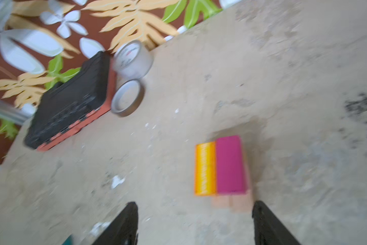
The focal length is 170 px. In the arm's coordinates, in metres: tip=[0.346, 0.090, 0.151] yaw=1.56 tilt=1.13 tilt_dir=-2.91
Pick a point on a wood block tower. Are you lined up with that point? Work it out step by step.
Wood block tower: pixel (222, 167)
Going straight down, the gripper lands at: (248, 226)
Error right in the image ≈ -0.009 m
Error up in the image ≈ 0.052 m
Image right, in the arm's axes = (cos(yaw), sin(yaw)) = (cos(1.56), sin(1.56)) = (0.011, 1.000)
Image up, in the arm's axes = (-sin(yaw), cos(yaw)) = (-1.000, 0.011)
Move = error right × image right + error up × image up = -0.009 × (0.011, 1.000) + 0.052 × (-1.000, 0.011) = (-0.052, -0.008) m
Goal = tip + move = (0.346, 0.090) + (-0.052, -0.008) = (0.294, 0.082) m
Length of the move = √((-0.052)² + (-0.008)²) = 0.053 m
Lined up (within 0.02 m)? 0.053 ≥ 0.02, so no
